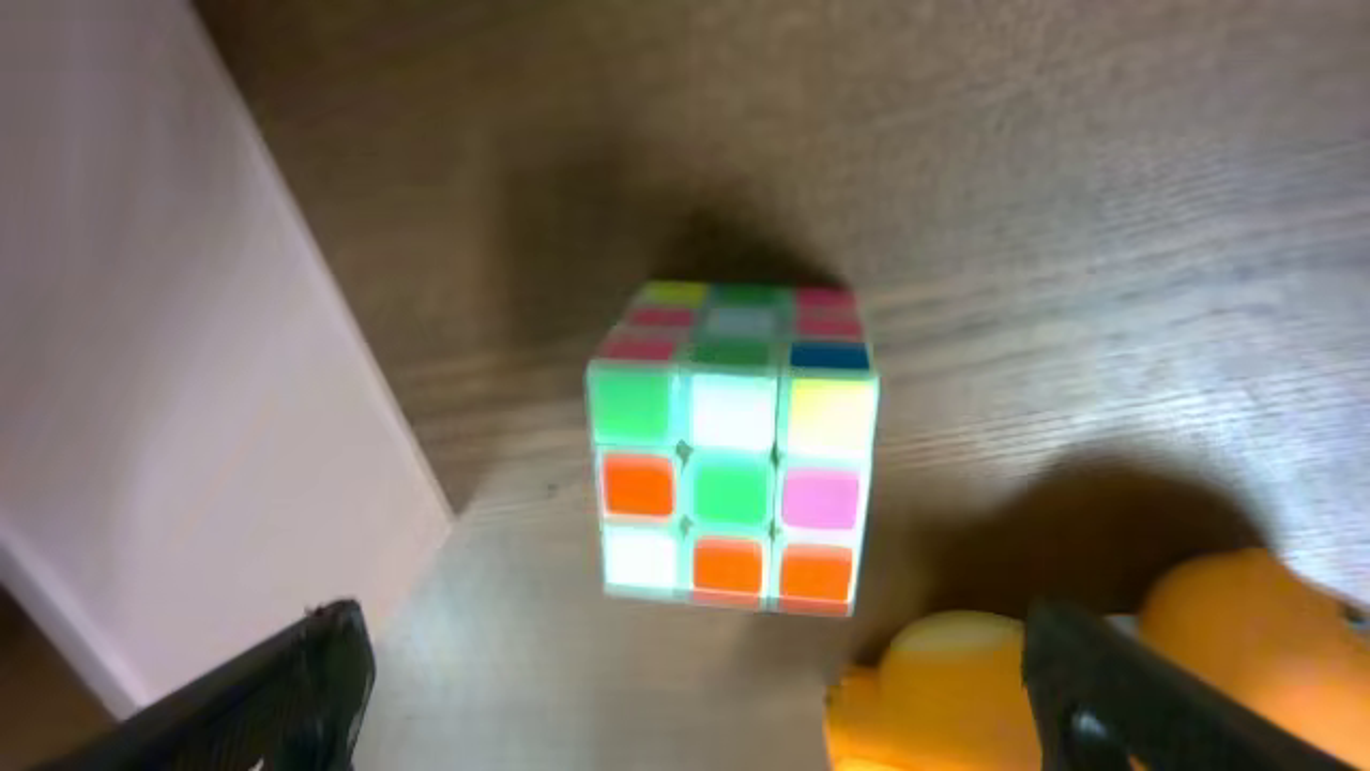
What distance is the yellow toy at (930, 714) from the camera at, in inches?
about 7.0 in
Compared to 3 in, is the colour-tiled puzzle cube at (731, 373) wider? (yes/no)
no
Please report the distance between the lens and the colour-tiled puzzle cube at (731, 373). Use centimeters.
about 13.4 cm
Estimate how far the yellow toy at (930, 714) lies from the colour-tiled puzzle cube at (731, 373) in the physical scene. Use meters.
about 0.111 m
